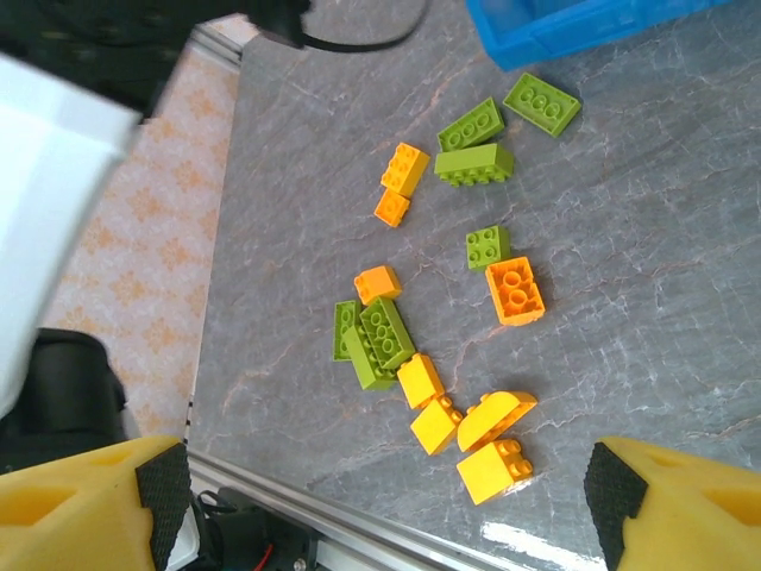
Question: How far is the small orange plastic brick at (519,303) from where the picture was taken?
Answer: 35.9 cm

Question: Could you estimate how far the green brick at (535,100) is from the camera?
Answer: 39.4 cm

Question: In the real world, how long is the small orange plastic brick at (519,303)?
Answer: 5.2 cm

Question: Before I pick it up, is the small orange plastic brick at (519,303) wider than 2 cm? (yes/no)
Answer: yes

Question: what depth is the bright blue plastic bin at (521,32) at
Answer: 36.3 cm

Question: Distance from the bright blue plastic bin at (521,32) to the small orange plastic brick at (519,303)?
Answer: 21.3 cm

